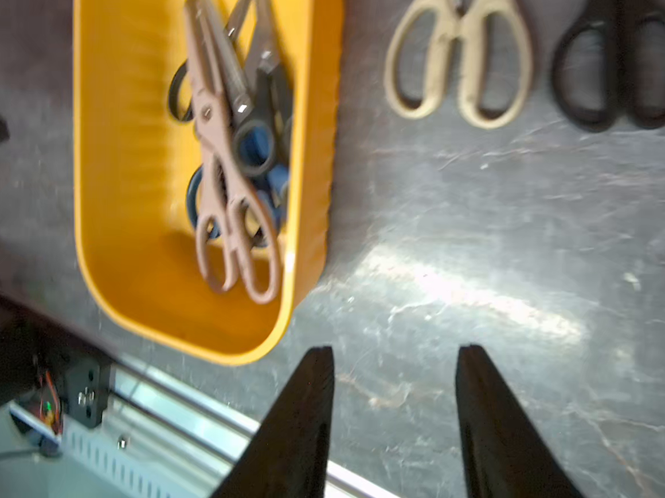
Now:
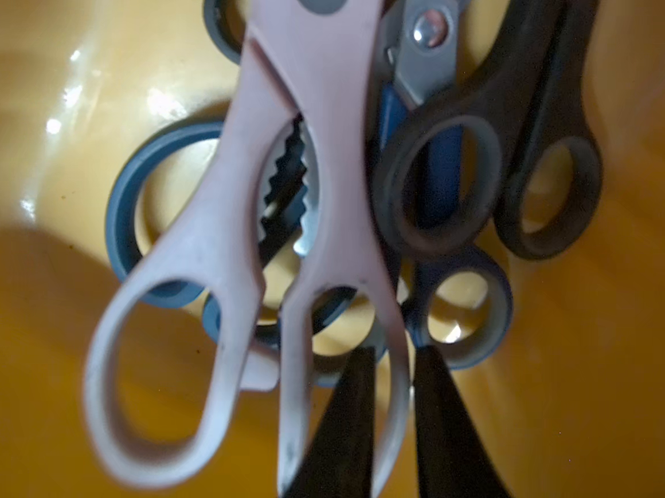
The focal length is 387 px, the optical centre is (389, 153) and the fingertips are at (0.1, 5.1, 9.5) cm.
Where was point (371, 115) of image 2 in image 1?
[236, 137]
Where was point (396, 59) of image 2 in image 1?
[236, 116]
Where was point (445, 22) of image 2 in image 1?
[245, 98]
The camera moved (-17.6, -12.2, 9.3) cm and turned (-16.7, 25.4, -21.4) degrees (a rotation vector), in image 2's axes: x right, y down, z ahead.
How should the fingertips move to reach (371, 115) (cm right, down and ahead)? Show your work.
In image 1: (236, 137)
Lens distortion: small
Without the rotation = (236, 137) rotated by (16.7, -25.4, 21.4) degrees = (1, -135)
Shift in x = 1 - 371 = -370 px
Pixels from centre = 1 - 389 = -388 px
Depth = (focal length * move right - pixels from centre * move ahead) / shift = (387 * (-17.6) - (-388) * 9.3) / (-370) = (-6811.2 - (-3608.4)) / (-370) = -3202.8 / (-370) = 8.7 cm
Right of the camera = (x - centre x) * depth / focal length = (371 - 389) * 8.7 / 387 = -0.4 cm
Down from the camera = (y - centre y) * depth / focal length = (115 - 153) * 8.7 / 387 = -0.9 cm
Offset = (right, down, depth) - fingertips = (-0.4, -0.9, 8.7) - (0.1, 5.1, 9.5) = (-0.5, -6.0, -0.8) cm
If I closed now, would that point be between the fingertips? no
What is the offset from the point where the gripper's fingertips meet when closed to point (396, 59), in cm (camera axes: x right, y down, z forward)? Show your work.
In image 1: (236, 116)
Lens distortion: small
Without the rotation = (236, 116) rotated by (16.7, -25.4, 21.4) degrees = (8, -168)
Shift in x = 8 - 396 = -388 px
Pixels from centre = 8 - 389 = -381 px
Depth = (focal length * move right - pixels from centre * move ahead) / shift = (387 * (-17.6) - (-381) * 9.3) / (-388) = (-6811.2 - (-3543.3)) / (-388) = -3267.9 / (-388) = 8.4 cm
Right of the camera: about 0.2 cm
Down from the camera: about -1.9 cm
Offset = (right, down, depth) - fingertips = (0.2, -1.9, 8.4) - (0.1, 5.1, 9.5) = (0.1, -7.0, -1.1) cm
If I closed now, would that point be between the fingertips? no
